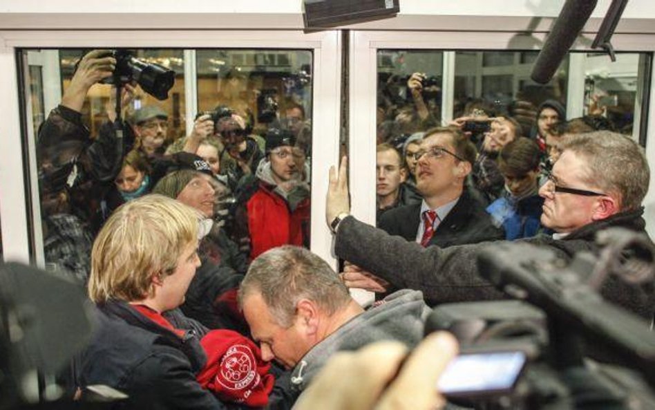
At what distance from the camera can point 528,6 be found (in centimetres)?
192

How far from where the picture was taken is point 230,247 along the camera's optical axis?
2.15 meters

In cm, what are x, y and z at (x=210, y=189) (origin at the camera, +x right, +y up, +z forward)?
(-38, 5, 212)

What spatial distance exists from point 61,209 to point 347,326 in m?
1.12

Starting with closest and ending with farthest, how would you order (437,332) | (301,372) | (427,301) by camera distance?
(437,332) → (301,372) → (427,301)

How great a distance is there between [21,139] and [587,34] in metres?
1.76

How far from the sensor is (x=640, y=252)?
1.10 m

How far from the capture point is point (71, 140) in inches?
80.4

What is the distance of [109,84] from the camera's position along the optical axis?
200 centimetres

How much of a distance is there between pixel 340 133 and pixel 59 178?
0.90 meters

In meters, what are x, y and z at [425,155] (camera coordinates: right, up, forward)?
(0.31, 0.16, 2.13)

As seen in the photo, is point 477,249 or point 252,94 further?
point 252,94

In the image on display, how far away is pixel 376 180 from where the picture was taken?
211 cm

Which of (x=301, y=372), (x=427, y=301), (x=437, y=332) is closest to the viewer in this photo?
(x=437, y=332)

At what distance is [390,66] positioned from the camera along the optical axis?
2.03 m

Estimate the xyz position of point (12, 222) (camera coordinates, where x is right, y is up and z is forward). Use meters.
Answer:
(-0.99, -0.06, 2.08)

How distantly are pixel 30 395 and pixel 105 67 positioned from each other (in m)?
1.48

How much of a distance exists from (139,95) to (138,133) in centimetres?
12

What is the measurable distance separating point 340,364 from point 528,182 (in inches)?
68.2

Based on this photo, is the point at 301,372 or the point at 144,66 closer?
the point at 301,372

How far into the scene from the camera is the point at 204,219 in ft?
6.93

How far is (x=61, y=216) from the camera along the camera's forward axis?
6.95 ft

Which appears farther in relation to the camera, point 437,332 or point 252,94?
point 252,94
